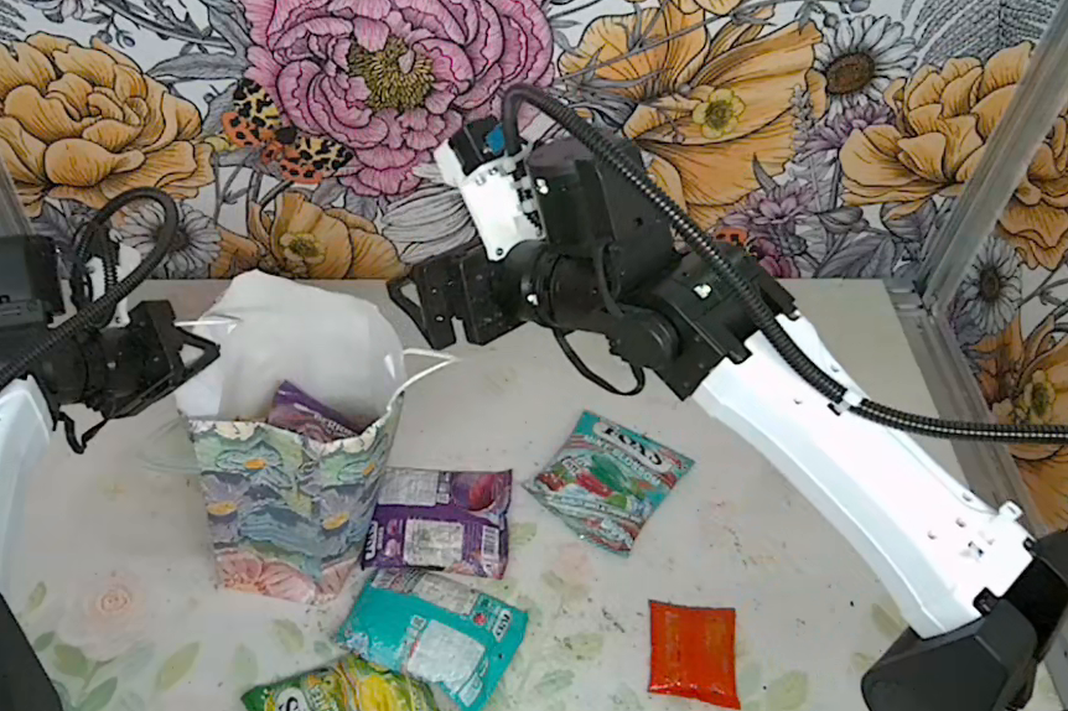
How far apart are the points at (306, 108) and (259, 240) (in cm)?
22.0
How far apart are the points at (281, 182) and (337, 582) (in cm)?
50.0
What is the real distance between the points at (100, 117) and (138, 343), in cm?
44.7
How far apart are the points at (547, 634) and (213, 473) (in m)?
0.368
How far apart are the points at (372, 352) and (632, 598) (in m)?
0.364
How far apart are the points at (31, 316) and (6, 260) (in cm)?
4.3
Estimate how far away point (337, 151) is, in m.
1.116
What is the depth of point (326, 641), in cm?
92.9
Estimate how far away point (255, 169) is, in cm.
113.5
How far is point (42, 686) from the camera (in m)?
0.494
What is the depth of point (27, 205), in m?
1.175
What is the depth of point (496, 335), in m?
0.668
